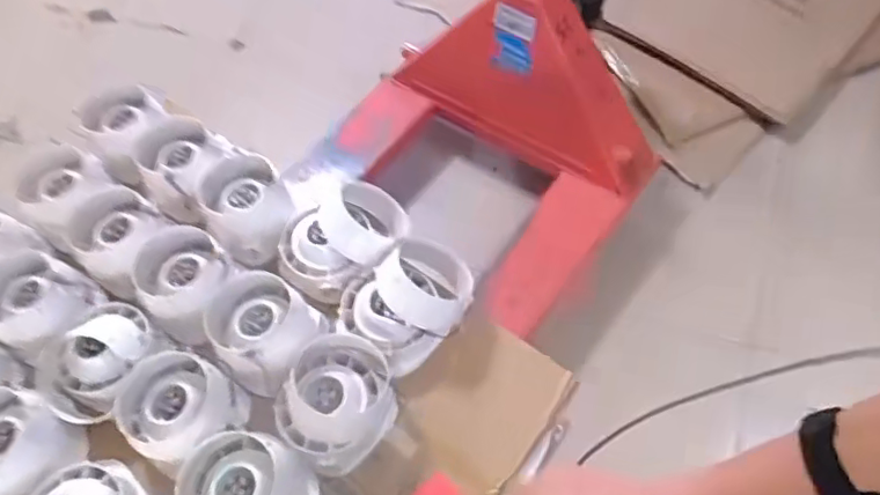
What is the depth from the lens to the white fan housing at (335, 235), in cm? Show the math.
Edge pixels: (290, 283), (386, 192)
Actual size across the line of sight ≈ 18.7 cm
Size in the image = √((386 - 290)² + (283 - 192)²) = 132 px
Focal length ≈ 670 px
Distance from the camera = focal length × actual size / size in the image = 670 × 18.7 / 132 = 94.9 cm
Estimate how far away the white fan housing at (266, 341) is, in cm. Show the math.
Edge pixels: (207, 306), (288, 371)
Actual size across the line of sight ≈ 13.7 cm
Size in the image = √((288 - 207)² + (371 - 306)²) = 104 px
Distance from the camera = focal length × actual size / size in the image = 670 × 13.7 / 104 = 88.3 cm
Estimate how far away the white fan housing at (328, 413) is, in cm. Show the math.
Edge pixels: (380, 350), (288, 444)
Actual size across the line of sight ≈ 16.4 cm
Size in the image = √((380 - 288)² + (444 - 350)²) = 132 px
Distance from the camera = focal length × actual size / size in the image = 670 × 16.4 / 132 = 83.2 cm
